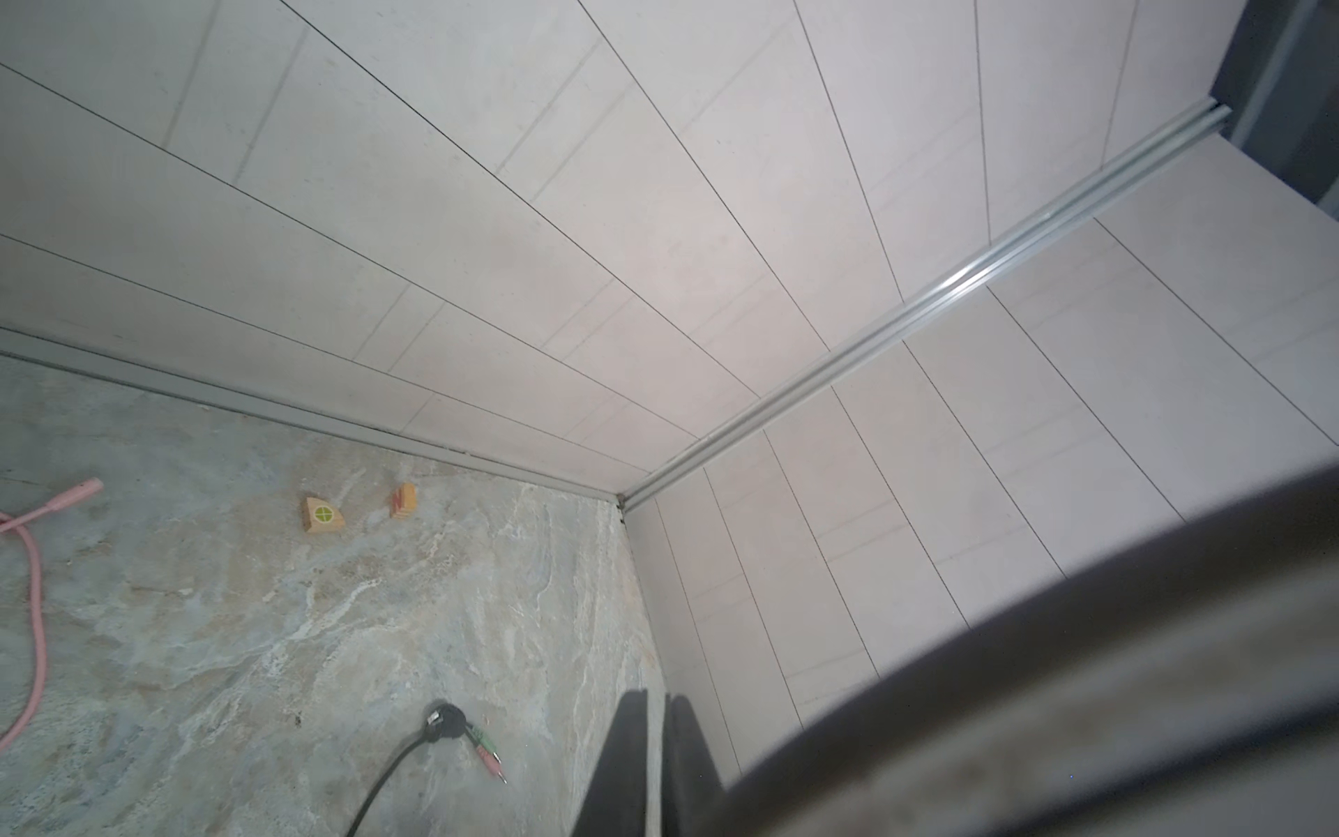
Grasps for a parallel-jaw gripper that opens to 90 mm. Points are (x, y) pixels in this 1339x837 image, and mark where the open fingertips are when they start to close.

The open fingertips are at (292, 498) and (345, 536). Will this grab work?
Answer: Yes

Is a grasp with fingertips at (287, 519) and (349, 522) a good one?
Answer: Yes

